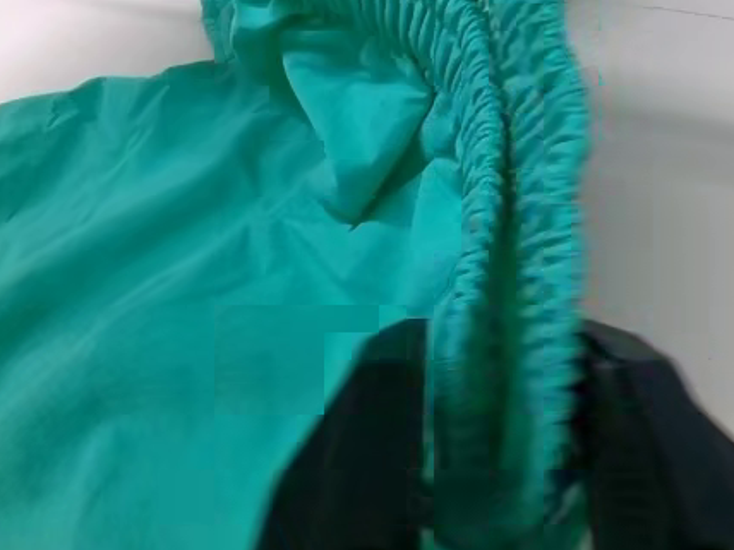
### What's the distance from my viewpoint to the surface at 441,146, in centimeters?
17.2 cm

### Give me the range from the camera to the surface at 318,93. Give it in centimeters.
20.9 cm

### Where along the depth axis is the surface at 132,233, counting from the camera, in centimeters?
22.2 cm

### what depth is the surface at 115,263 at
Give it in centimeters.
21.9 cm

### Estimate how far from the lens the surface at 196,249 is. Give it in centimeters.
21.5 cm

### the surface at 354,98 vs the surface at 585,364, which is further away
The surface at 354,98

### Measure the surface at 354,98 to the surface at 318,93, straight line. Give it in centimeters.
1.4 cm

